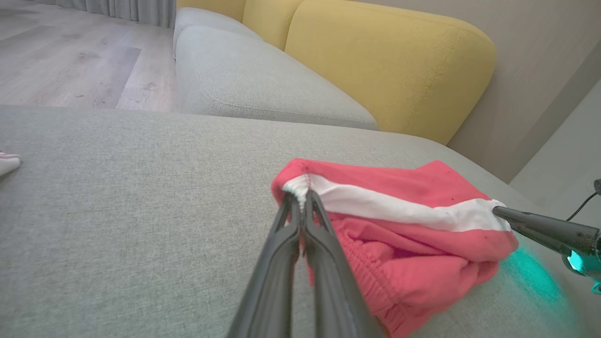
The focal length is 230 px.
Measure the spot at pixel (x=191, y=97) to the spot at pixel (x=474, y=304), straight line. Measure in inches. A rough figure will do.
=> They're about 25 in apart.
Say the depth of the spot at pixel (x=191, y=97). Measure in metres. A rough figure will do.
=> Looks like 0.57 m.
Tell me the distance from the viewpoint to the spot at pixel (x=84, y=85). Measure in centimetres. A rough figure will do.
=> Roughly 106 cm.
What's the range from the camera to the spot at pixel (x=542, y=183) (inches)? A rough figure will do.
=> 31 in from the camera.
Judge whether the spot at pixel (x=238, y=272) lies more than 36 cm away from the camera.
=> no
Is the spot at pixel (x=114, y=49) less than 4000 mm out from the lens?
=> yes
